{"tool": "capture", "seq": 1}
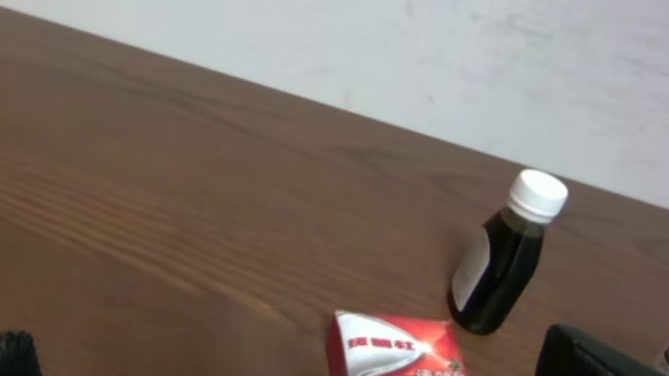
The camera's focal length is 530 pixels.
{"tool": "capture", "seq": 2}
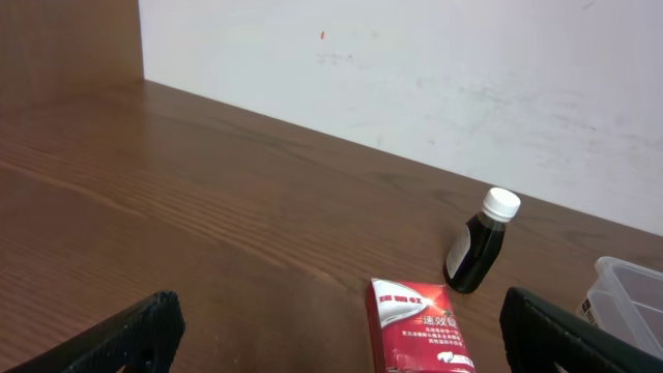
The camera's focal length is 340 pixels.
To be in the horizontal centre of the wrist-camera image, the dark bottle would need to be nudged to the left.
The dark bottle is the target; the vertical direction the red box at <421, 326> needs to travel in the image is up.
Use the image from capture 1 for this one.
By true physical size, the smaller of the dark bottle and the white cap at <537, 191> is the white cap.
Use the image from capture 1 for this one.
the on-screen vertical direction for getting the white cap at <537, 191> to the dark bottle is down
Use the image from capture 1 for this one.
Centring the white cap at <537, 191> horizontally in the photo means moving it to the left.
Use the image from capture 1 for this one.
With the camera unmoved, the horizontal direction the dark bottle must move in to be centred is left.
